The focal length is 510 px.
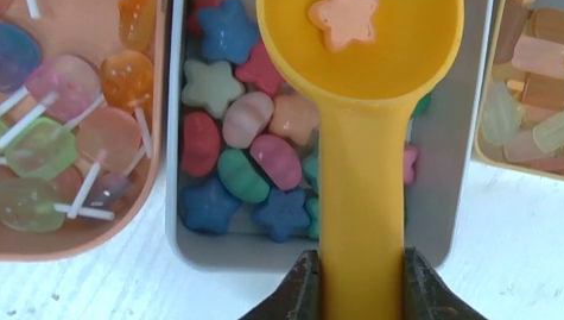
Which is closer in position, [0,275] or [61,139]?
[61,139]

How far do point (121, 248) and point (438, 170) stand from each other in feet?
0.431

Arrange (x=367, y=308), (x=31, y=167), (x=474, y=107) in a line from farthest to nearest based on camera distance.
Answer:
(x=31, y=167), (x=474, y=107), (x=367, y=308)

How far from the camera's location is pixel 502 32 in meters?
0.207

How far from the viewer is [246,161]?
8.12 inches

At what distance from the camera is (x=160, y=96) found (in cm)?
17.0

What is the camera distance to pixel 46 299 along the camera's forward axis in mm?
218

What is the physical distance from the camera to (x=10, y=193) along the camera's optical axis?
19.0cm

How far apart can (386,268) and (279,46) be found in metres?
0.058

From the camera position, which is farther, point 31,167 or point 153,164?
point 31,167

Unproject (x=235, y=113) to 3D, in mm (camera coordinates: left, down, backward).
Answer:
(17, -17, -204)

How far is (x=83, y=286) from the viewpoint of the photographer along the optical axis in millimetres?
220

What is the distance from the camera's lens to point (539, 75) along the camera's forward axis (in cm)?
21.3

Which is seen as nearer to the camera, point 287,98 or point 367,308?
point 367,308

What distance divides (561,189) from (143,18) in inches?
7.98

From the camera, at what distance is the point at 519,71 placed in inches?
8.38

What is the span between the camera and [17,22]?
195 millimetres

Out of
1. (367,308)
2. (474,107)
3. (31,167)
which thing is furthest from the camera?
(31,167)

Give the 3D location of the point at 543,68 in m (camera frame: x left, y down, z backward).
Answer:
(-0.115, -0.041, -0.213)

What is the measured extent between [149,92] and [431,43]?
11.3 cm

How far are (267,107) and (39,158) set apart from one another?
8.1 cm

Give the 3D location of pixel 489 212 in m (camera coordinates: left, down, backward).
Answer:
(-0.101, 0.025, -0.236)

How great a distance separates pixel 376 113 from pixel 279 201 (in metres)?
0.101
